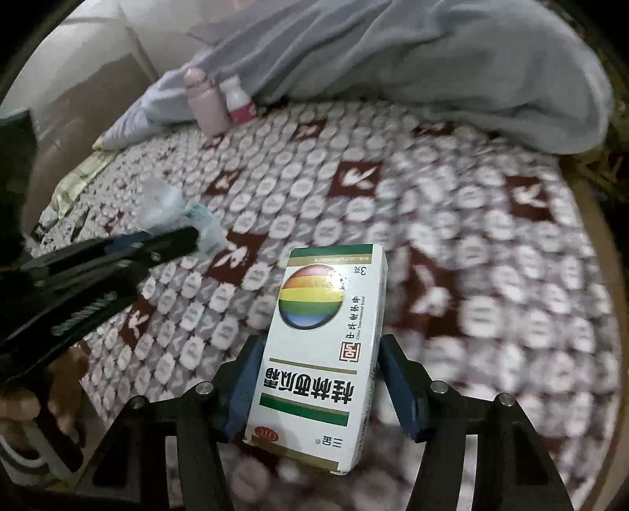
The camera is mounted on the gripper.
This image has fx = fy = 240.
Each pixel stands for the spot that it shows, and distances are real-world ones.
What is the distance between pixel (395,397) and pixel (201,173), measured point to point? approximately 39.8 cm
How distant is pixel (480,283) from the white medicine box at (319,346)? approximately 11.3 cm
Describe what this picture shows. A gripper's dark jaws are around a white box with Chinese writing and a rainbow-striped circle, above a patterned brown and white cloth with small bottles and grey fabric at the back.
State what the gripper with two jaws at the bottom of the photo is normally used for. It is used for grasping and holding objects so they can be picked up or moved.
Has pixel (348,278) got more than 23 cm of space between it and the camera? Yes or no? no
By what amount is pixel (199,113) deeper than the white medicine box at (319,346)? approximately 26.9 cm
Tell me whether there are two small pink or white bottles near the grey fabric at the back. Yes, there are two.
